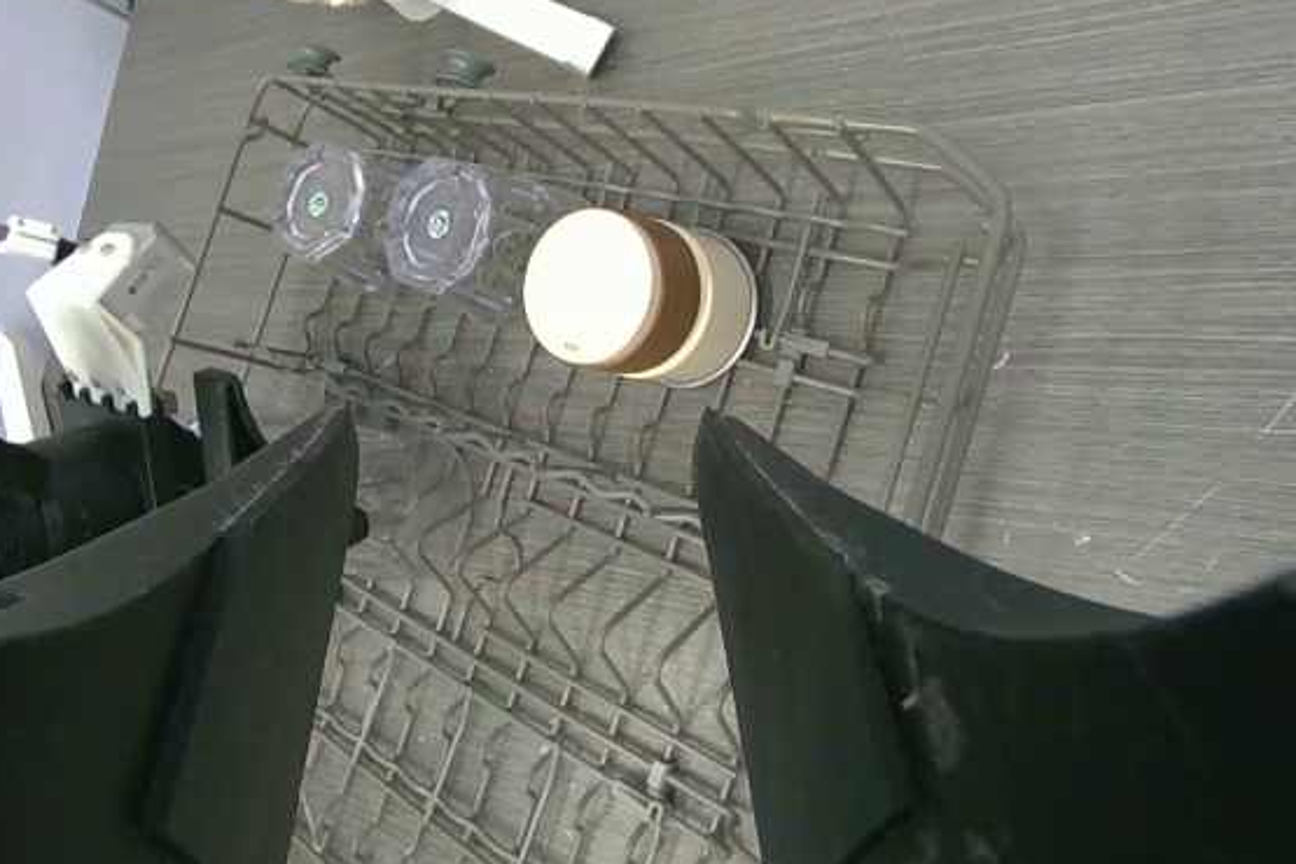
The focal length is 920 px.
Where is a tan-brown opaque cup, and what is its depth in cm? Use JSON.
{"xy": [629, 295], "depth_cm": 36.3}
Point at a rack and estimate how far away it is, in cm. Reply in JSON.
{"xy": [526, 715], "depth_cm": 45.5}
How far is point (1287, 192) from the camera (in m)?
0.323
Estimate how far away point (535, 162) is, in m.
0.532
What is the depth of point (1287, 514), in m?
0.304
